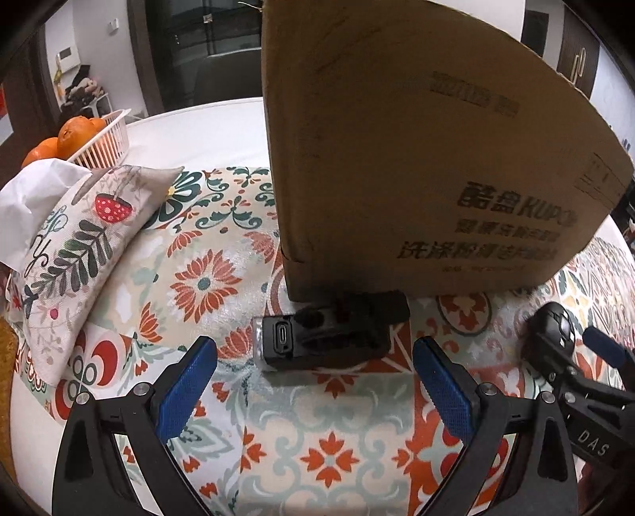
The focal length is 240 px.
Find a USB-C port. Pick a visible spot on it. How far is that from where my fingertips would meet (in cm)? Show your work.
Where the fingertips would meet: pixel (314, 333), depth ≈ 13.1 cm
USB-C port: pixel (283, 337), depth ≈ 11.3 cm
Ahead = object depth - fingertip depth = 11.3 - 13.1 = -1.8 cm
Right of the fingertips ≈ -1.5 cm
Down from the fingertips ≈ -0.3 cm
Distance = √(ahead² + right² + down²) = √((-1.8)² + (-1.5)² + (-0.3)²) = 2.4 cm
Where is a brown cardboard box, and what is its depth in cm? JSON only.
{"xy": [417, 139], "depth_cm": 5.8}
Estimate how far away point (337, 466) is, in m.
0.094
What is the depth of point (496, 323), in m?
0.137
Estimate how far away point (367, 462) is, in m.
0.095
